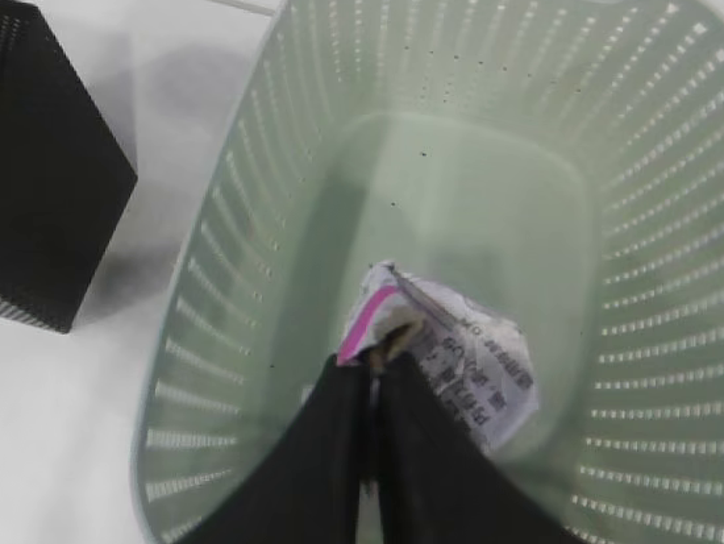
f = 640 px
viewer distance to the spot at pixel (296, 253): 0.265 meters.
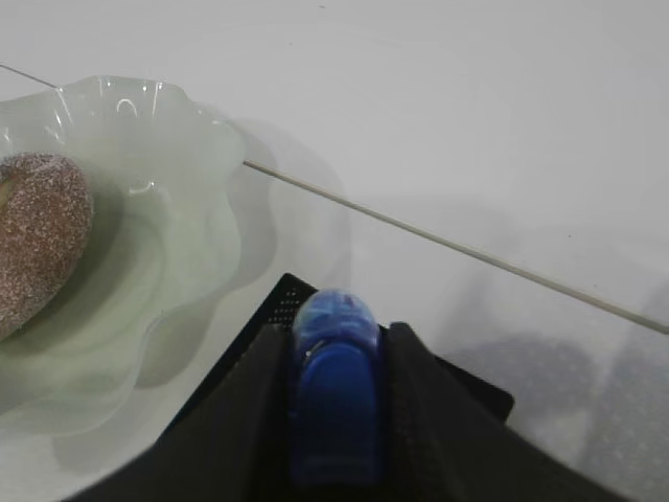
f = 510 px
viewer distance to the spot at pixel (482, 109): 0.328 meters.
